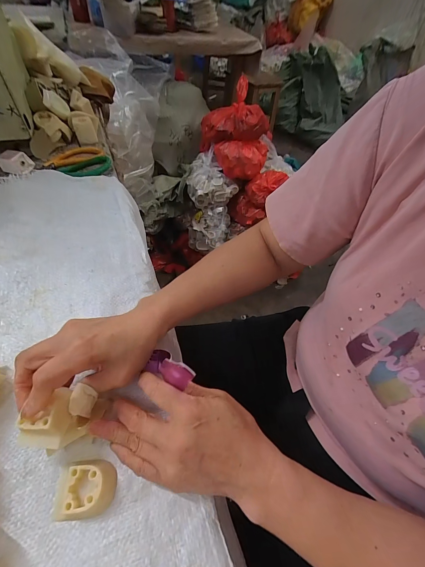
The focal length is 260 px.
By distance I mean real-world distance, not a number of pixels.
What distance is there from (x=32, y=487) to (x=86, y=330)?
0.453 ft

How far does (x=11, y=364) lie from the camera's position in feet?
0.916

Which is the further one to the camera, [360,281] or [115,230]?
[115,230]

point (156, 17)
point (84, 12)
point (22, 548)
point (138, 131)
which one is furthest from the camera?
point (156, 17)

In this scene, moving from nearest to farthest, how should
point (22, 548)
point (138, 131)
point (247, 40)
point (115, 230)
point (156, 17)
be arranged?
point (22, 548)
point (115, 230)
point (138, 131)
point (156, 17)
point (247, 40)

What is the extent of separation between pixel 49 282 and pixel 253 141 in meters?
1.049

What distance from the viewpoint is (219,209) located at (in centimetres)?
118.0

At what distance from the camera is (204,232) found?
1153 mm

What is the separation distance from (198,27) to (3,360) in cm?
167.1

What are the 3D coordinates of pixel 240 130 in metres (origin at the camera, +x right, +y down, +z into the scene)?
(0.116, -0.622, 1.081)

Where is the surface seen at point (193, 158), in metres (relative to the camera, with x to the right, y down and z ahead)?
(-0.093, -0.600, 1.268)

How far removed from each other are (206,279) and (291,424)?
0.213 meters

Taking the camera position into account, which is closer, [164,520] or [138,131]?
[164,520]

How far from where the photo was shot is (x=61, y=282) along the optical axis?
34.6 centimetres

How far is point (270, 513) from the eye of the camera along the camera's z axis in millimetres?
198

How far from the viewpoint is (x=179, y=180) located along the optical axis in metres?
1.164

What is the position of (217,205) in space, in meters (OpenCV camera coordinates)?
(0.024, -0.343, 1.161)

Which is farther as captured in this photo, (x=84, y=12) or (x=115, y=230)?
(x=84, y=12)

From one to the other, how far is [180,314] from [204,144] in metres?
1.150

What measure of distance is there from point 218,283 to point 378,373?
0.555ft

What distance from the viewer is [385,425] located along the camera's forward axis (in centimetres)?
22.8

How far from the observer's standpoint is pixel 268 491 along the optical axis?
20.1 centimetres

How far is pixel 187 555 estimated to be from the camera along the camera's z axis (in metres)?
0.203
